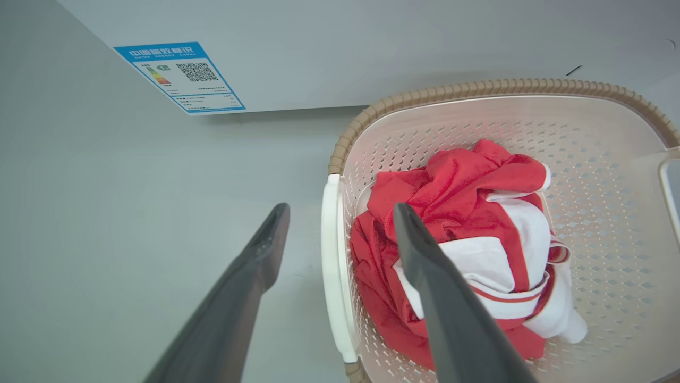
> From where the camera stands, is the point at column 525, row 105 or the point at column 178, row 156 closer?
the point at column 525, row 105
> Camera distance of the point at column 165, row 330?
approx. 30.0 cm
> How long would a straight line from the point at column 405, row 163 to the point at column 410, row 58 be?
approx. 9.9 cm
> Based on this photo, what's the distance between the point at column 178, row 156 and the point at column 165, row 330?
approx. 21.8 cm
